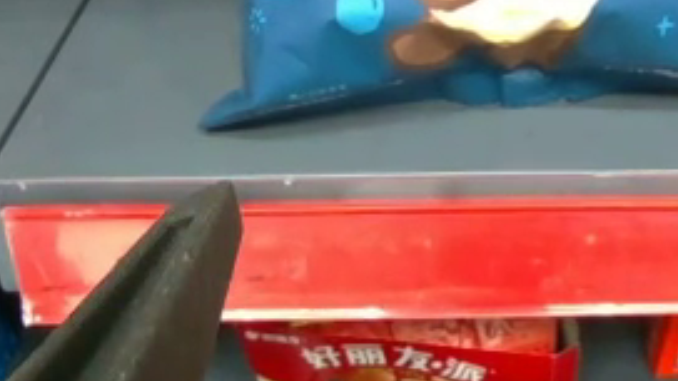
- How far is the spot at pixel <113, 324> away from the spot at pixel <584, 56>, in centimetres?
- around 19.4 centimetres
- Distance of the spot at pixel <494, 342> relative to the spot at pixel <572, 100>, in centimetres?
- around 31.5 centimetres
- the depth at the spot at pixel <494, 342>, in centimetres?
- around 56.0 centimetres
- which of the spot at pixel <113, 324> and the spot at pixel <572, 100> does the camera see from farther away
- the spot at pixel <572, 100>
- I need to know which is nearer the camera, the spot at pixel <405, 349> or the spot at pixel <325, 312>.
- the spot at pixel <325, 312>
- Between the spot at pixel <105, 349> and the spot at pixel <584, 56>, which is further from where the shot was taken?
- the spot at pixel <584, 56>
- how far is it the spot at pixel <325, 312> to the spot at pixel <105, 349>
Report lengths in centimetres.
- around 18.7 centimetres
